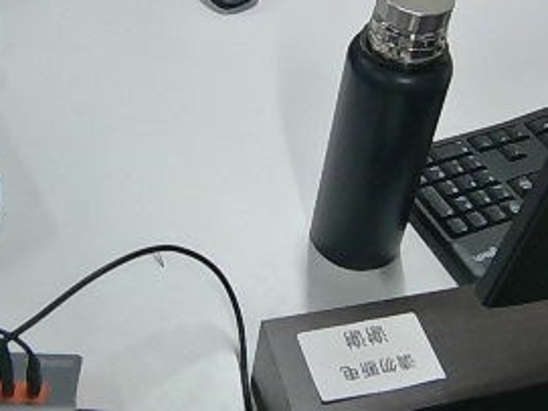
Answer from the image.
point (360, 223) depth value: 66.8 centimetres
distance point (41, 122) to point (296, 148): 21.3 centimetres
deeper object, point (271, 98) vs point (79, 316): point (271, 98)
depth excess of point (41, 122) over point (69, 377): 18.9 centimetres
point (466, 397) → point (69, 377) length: 24.0 centimetres
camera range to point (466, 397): 55.6 centimetres
